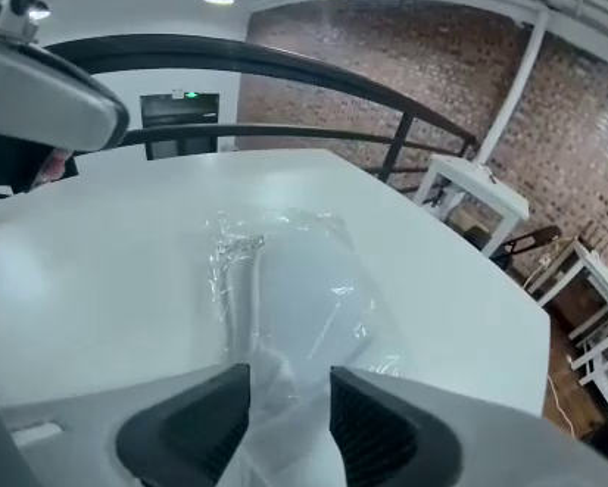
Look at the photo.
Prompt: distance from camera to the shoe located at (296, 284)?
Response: 20.1 cm

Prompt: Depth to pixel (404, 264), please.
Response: 26.3 cm

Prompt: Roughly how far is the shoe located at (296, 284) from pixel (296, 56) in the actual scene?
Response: 63.5 cm

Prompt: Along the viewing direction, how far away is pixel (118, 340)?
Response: 12.0 cm

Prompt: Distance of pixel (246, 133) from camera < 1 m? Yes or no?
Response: yes

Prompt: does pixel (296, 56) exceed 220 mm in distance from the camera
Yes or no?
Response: yes

